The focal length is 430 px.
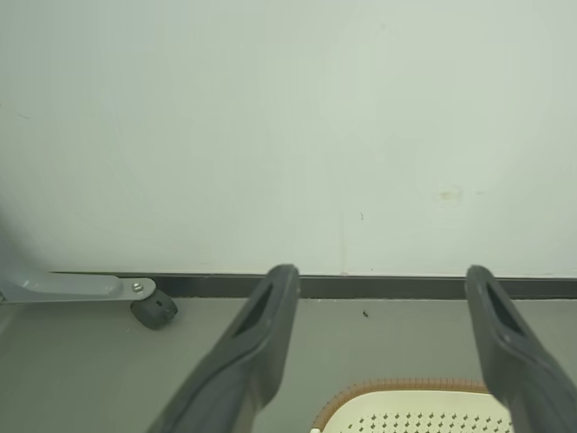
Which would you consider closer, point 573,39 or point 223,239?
point 573,39

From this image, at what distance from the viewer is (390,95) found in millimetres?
521

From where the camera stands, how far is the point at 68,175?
0.640 meters

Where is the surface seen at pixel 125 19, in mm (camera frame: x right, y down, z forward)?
(-172, -211, 521)

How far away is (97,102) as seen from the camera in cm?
57.7

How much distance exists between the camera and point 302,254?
26.46 inches

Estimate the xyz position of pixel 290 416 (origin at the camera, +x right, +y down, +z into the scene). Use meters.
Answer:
(0.001, 0.266, 0.547)

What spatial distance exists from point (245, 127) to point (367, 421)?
0.386 meters

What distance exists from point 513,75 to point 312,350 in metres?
0.467

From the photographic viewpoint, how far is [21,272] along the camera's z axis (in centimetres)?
67.6

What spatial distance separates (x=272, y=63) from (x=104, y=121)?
0.225 m

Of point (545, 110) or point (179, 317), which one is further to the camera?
point (179, 317)

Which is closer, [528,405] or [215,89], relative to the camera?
[528,405]

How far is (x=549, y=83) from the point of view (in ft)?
1.575

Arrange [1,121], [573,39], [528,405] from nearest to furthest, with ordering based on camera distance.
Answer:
[528,405]
[573,39]
[1,121]

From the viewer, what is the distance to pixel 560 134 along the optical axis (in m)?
0.510

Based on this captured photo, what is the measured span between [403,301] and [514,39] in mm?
422

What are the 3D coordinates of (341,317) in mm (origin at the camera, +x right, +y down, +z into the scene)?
(86, 165, 676)

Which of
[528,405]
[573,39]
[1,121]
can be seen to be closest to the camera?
[528,405]

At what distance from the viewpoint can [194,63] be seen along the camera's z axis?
0.536 metres

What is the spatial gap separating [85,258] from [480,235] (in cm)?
61.4

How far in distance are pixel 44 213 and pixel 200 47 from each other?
0.347 m

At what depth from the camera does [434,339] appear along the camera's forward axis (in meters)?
0.622
